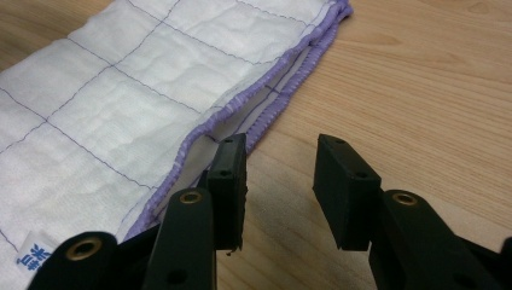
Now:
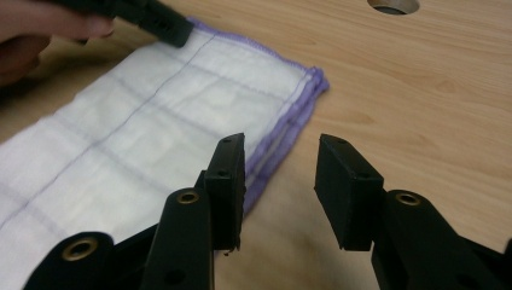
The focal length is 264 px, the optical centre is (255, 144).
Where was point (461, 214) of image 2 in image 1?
[497, 125]
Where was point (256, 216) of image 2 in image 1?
[281, 131]
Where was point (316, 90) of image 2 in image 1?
[340, 14]
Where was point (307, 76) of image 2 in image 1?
[331, 2]
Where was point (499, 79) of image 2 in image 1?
out of view
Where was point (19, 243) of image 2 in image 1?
[43, 155]
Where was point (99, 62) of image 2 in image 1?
out of view
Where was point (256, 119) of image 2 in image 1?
[277, 38]
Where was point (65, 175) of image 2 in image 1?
[83, 94]
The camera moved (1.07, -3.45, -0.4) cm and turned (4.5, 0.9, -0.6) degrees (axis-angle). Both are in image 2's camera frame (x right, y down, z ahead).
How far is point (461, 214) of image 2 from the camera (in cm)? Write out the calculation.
Same point in image 1: (497, 125)
Lens distortion: small
Corrected for the turn = (497, 125) rotated by (-4.5, -0.9, 0.6) degrees = (489, 148)
Shift in y = 148 - 214 = -66 px
Pixels from centre = 148 - 144 = 4 px
Depth = (focal length × move down - pixels from centre × move ahead) / shift = (264 × (-3.45) - 4 × (-0.4)) / (-66) = (-910.8 - (-1.6)) / (-66) = -909.2 / (-66) = 13.8 cm
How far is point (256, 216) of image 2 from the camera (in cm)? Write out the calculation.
Same point in image 1: (281, 131)
Lens distortion: small
Corrected for the turn = (281, 131) rotated by (-4.5, -0.9, 0.6) degrees = (277, 152)
Shift in y = 152 - 216 = -64 px
Pixels from centre = 152 - 144 = 8 px
Depth = (focal length × move down - pixels from centre × move ahead) / shift = (264 × (-3.45) - 8 × (-0.4)) / (-64) = (-910.8 - (-3.2)) / (-64) = -907.6 / (-64) = 14.2 cm
